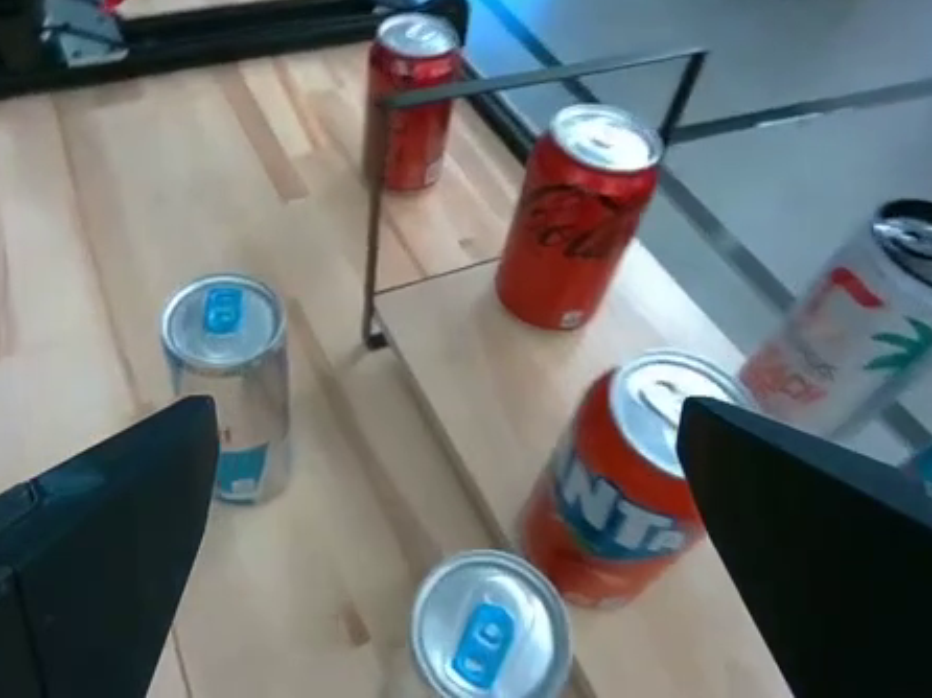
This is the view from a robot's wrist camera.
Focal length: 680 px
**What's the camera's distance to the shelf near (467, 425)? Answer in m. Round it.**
Around 0.37 metres

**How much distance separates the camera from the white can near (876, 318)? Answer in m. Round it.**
Around 0.26 metres

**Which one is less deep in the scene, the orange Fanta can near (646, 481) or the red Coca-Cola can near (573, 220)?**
The orange Fanta can

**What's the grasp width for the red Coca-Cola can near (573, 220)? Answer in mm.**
Around 61 millimetres

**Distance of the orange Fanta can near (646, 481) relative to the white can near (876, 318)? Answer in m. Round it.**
Around 0.12 metres

